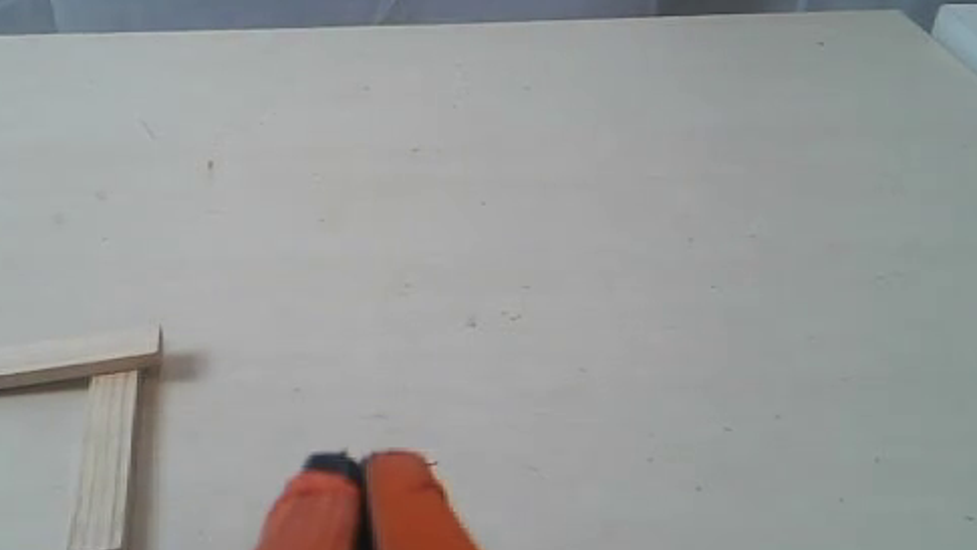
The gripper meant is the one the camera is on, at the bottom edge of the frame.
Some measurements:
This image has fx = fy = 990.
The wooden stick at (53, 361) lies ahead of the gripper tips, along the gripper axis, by 9.8 inches.
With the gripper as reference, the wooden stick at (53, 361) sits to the left.
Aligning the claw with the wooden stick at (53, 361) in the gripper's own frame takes 4.7 inches left and 3.9 inches down.
